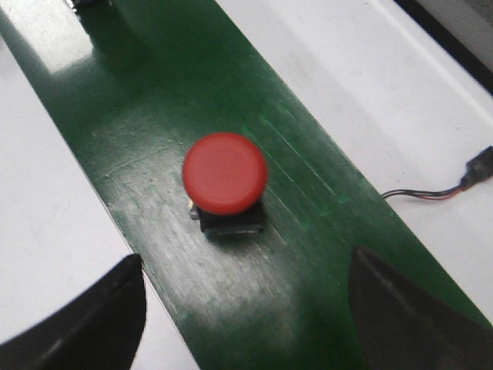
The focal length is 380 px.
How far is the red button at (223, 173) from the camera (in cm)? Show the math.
Physical span ≈ 3.4 cm
Edge pixels: (182, 173), (266, 173)
Apparent span = 266 − 182 = 84 px
Distance = focal length × physical span ÷ apparent span = 380 × 3.4 ÷ 84 = 15.4 cm
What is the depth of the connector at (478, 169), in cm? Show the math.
Physical span ≈ 2.0 cm
Edge pixels: (472, 159), (485, 180)
Apparent span = √((485 − 472)² + (180 − 159)²) = 25 px
Distance = focal length × physical span ÷ apparent span = 380 × 2.0 ÷ 25 = 30.4 cm
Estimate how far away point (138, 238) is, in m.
0.232
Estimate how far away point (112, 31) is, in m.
0.281
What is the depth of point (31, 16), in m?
0.286
